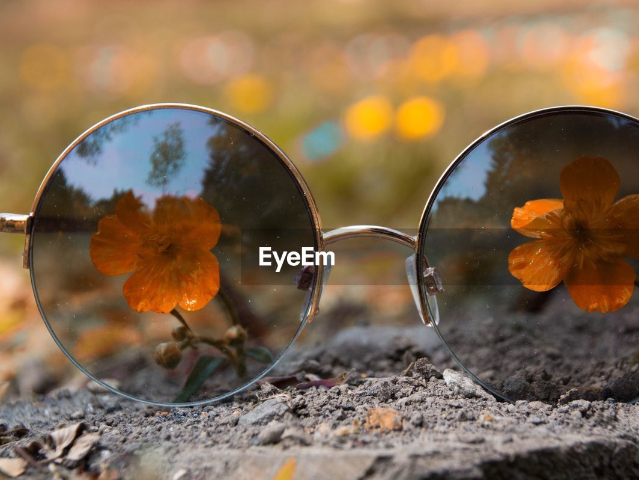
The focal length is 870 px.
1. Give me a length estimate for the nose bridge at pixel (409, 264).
2.0 cm
